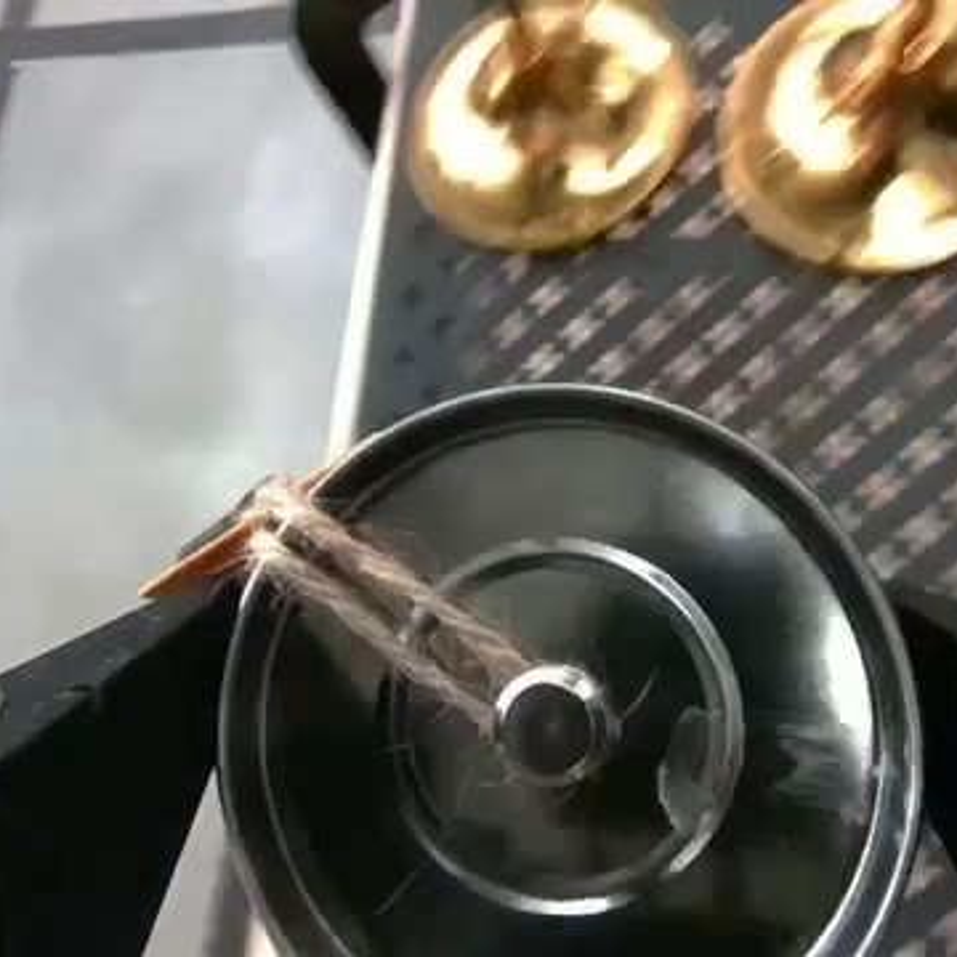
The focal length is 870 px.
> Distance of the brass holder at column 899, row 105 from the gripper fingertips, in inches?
5.4 inches, roughly.
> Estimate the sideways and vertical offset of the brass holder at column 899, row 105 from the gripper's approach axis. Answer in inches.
You'd move 2.9 inches to the right and 2.7 inches up.
